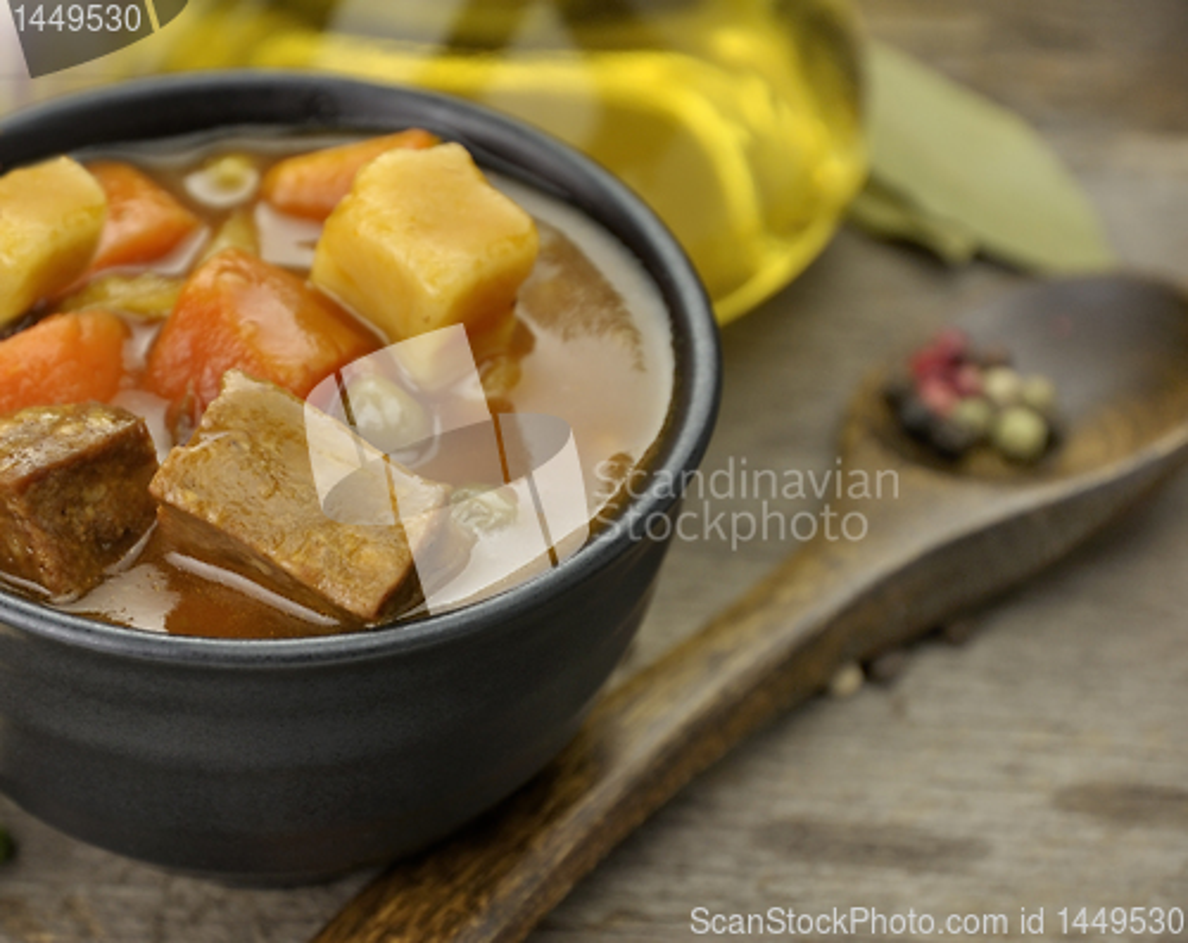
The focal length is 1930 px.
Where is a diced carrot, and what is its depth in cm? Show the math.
Position in the image: (250, 333)
Endpoints: (153, 347), (355, 319)
Size in pixels = √((355 - 153)² + (347 - 319)²) = 204 px
Actual size ≈ 3.1 cm
Depth = focal length × actual size / size in pixels = 1930 × 3.1 / 204 = 29.3 cm
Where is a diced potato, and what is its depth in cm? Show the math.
Position in the image: (426, 243)
Endpoints: (317, 252), (535, 238)
Size in pixels = √((535 - 317)² + (252 - 238)²) = 218 px
Actual size ≈ 3.3 cm
Depth = focal length × actual size / size in pixels = 1930 × 3.3 / 218 = 29.2 cm
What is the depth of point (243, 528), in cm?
26.5
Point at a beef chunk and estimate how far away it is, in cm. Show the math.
Position in the image: (286, 509)
Endpoints: (174, 450), (412, 561)
Size in pixels = √((412 - 174)² + (561 - 450)²) = 263 px
Actual size ≈ 3.6 cm
Depth = focal length × actual size / size in pixels = 1930 × 3.6 / 263 = 26.4 cm
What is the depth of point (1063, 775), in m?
0.360
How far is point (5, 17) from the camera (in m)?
0.318
